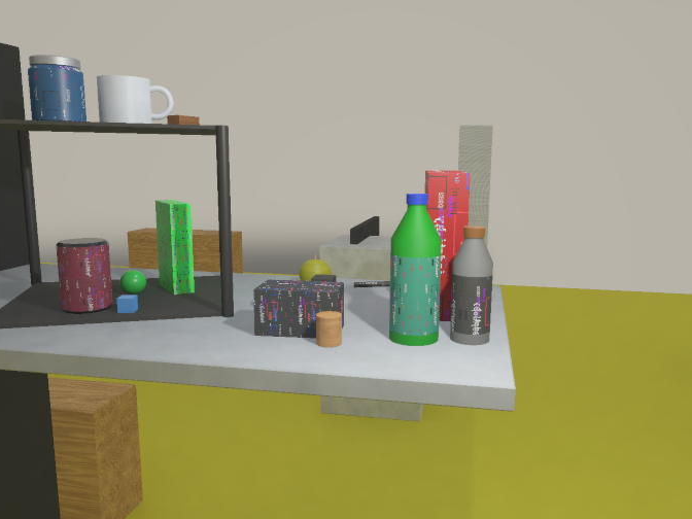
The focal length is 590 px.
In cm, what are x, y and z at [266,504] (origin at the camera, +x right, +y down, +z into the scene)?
(-26.6, 82.3, 199.1)

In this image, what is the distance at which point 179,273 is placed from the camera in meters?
1.062

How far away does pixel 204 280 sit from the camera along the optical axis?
3.889ft

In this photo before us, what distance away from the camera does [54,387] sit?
1.928 meters

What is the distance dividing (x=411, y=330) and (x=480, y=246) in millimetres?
147

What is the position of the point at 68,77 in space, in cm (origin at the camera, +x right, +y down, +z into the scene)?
(-43.0, -28.3, 94.2)

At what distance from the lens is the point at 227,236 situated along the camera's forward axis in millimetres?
916

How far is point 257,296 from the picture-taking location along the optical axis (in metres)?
0.830

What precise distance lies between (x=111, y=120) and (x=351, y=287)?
0.511 meters

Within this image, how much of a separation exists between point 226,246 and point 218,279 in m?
0.293

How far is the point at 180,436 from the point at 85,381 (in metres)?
0.631

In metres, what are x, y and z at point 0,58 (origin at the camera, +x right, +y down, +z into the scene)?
(-0.724, -0.423, 1.282)

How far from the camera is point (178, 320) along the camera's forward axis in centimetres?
91.9

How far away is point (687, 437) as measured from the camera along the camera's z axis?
2.405 metres

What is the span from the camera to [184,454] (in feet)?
7.650

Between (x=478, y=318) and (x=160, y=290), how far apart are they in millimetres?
604

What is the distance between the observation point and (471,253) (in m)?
0.780

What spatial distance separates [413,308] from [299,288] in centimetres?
16.6
